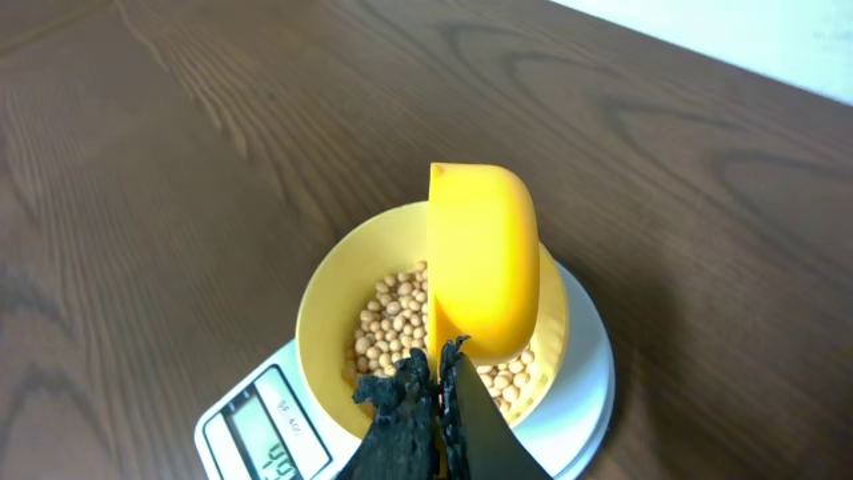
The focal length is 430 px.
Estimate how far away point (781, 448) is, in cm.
20.7
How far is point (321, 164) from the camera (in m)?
0.38
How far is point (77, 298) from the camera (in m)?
0.34
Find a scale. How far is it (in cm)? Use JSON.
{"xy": [268, 438], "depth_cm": 23.4}
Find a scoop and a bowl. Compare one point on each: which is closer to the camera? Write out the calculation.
Scoop: at (484, 239), depth: about 10.9 cm
Bowl: at (380, 251), depth: about 23.3 cm
Comparison: 10.9 < 23.3
Closer to the camera: scoop
